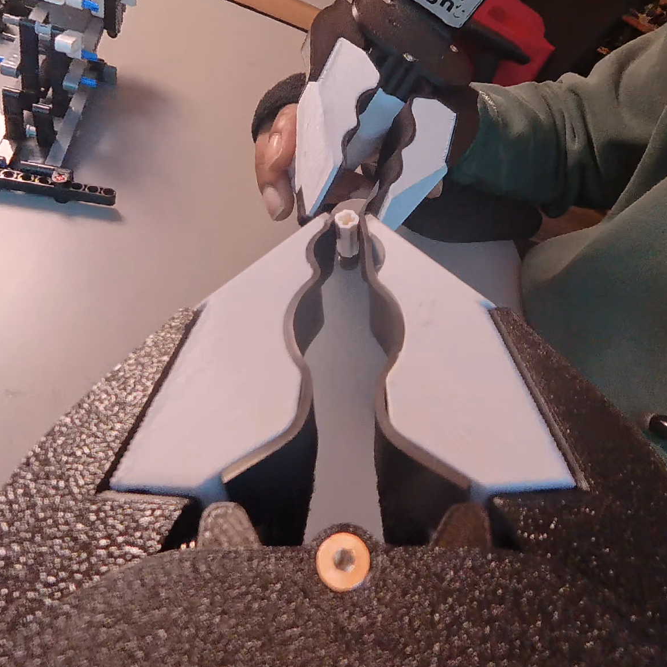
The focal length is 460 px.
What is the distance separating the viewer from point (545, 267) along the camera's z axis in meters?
0.339

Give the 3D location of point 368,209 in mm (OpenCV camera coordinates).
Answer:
(14, -50, 174)

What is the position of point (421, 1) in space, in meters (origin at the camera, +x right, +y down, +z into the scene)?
(0.047, -0.180, 0.223)

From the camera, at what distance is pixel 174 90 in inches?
14.89

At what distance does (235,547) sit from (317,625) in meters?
0.014

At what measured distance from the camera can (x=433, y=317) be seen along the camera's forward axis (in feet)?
0.309

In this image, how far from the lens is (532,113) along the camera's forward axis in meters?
0.375

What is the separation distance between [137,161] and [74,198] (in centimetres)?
6.3

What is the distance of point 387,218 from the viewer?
17.4 cm

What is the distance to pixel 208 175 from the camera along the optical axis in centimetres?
32.2

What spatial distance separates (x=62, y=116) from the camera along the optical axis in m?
0.294

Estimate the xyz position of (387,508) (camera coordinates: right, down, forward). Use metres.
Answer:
(0.025, 0.075, 0.219)

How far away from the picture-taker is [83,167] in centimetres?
28.7

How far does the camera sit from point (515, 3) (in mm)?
867
